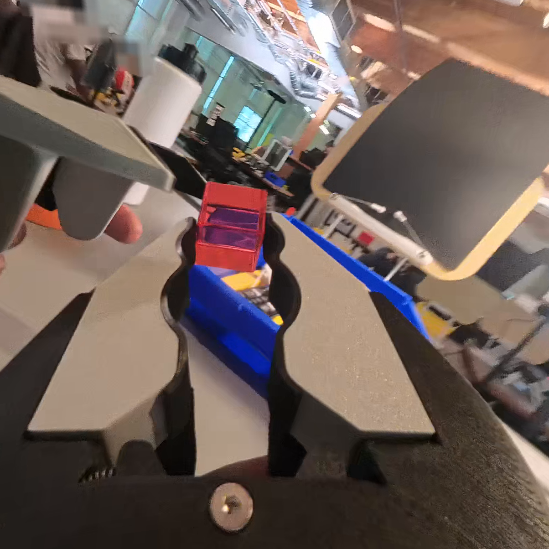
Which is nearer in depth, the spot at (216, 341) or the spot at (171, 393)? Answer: spot at (171, 393)
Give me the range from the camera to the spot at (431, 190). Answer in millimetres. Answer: 689
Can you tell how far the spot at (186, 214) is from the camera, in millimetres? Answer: 621
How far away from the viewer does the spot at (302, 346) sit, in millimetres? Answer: 83
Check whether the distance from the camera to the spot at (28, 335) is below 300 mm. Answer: yes
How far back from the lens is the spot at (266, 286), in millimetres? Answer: 473
